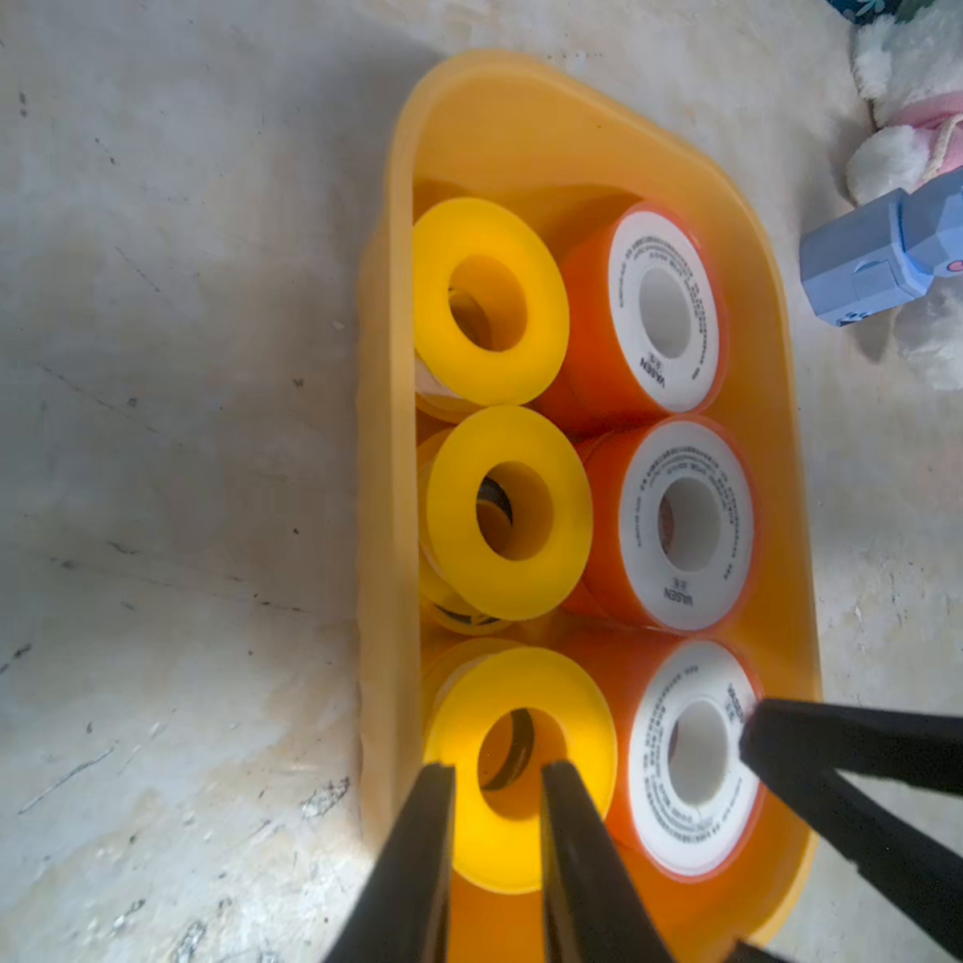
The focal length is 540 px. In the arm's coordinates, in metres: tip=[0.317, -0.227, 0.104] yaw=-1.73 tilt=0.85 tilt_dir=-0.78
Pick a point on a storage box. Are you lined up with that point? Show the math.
Storage box: at (774, 400)
Where the gripper would land if lowered straight down: (352, 704)
Offset right in the image ≈ 0.136 m
Offset up in the image ≈ 0.098 m
Image right, in the arm's axes = (cos(yaw), sin(yaw)) = (cos(-1.73), sin(-1.73)) = (-0.159, -0.987)
Image up, in the arm's axes = (-sin(yaw), cos(yaw)) = (0.987, -0.159)
Move = offset right · image right + offset up · image up = 0.136 · (-0.159, -0.987) + 0.098 · (0.987, -0.159) = (0.075, -0.150) m
New position = tip + move = (0.317, -0.227) + (0.075, -0.150) = (0.392, -0.377) m
Distance to move = √(0.075² + (-0.150)²) = 0.168 m
Lined up (within 0.02 m)? 0.168 ≥ 0.02, so no
